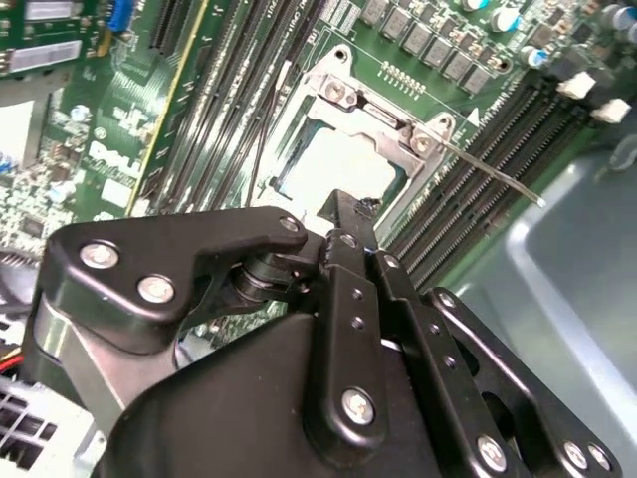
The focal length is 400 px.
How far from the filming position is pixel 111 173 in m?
0.199

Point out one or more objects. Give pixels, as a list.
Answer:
- thin wire locking lever (493, 174)

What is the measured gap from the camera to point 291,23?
0.528 feet

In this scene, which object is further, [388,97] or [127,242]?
[388,97]

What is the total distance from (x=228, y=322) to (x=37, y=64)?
0.168 m

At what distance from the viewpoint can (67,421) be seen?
23.7 cm

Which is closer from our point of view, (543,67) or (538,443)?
(538,443)

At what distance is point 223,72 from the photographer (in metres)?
0.170

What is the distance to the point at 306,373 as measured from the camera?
0.072 meters

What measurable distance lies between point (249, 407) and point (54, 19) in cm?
13.5

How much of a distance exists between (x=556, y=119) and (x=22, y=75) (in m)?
0.207

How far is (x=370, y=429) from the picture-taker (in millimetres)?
60

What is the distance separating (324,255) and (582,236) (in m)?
0.127

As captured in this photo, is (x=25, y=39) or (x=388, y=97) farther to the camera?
(x=388, y=97)

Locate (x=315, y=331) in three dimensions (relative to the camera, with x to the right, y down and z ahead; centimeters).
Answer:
(0.0, 2.0, 8.2)

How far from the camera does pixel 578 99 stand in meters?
0.157

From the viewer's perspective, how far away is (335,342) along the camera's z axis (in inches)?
2.89

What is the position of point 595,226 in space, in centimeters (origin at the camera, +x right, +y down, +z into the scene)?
(11.9, -0.4, 16.6)
